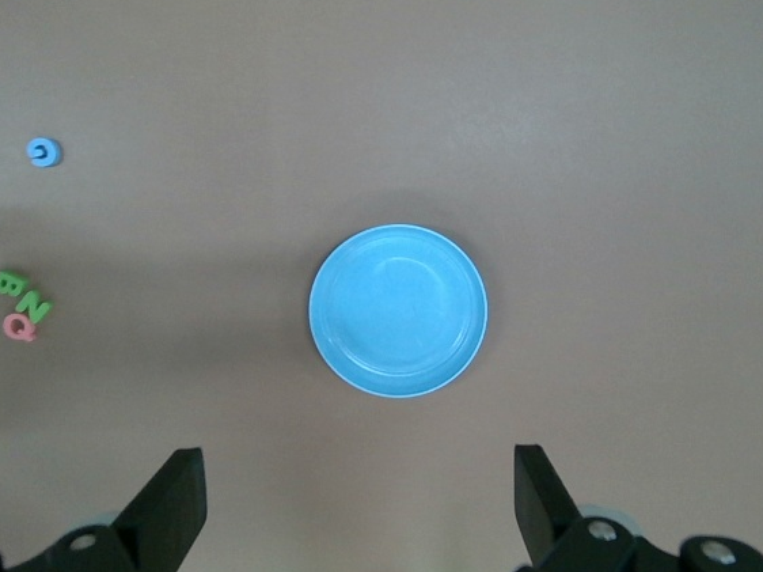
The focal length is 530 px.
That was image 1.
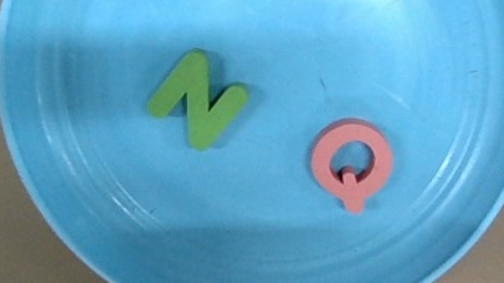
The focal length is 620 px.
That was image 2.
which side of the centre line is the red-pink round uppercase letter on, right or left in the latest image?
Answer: right
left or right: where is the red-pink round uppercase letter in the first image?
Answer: left
